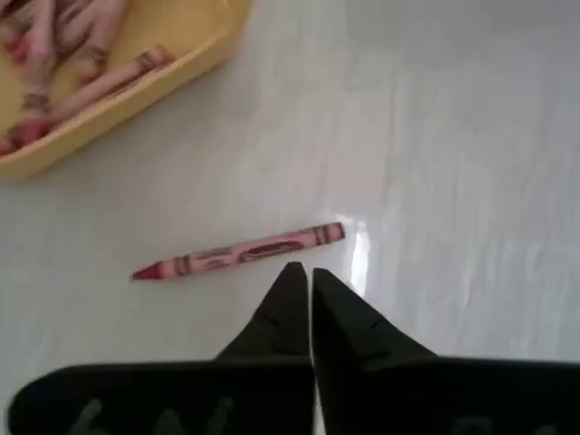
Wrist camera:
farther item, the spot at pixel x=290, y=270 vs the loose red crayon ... The loose red crayon.
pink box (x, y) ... Not found.
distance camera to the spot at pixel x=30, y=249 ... 162 mm.
